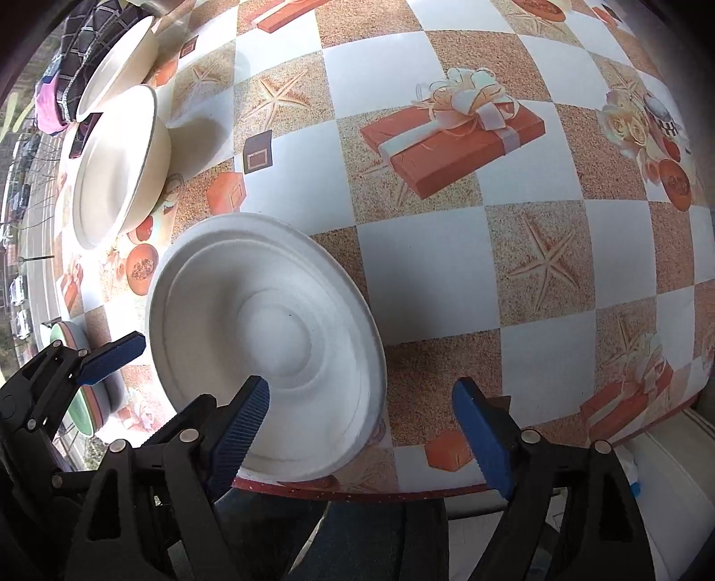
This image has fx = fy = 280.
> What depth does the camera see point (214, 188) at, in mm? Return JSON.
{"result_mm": 140}
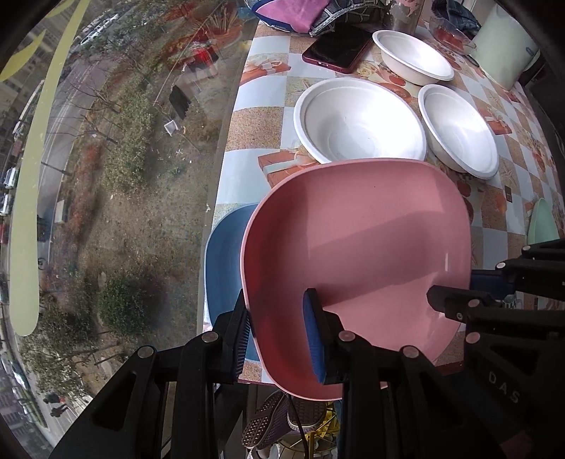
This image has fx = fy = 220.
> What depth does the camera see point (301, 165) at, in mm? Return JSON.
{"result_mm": 198}
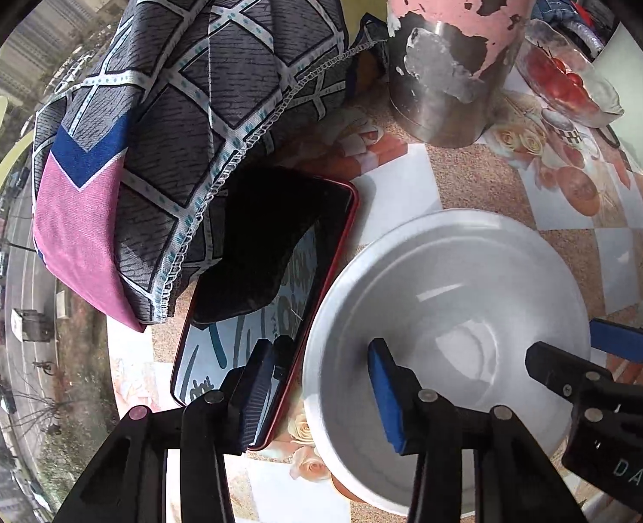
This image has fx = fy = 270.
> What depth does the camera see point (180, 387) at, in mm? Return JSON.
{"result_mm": 136}
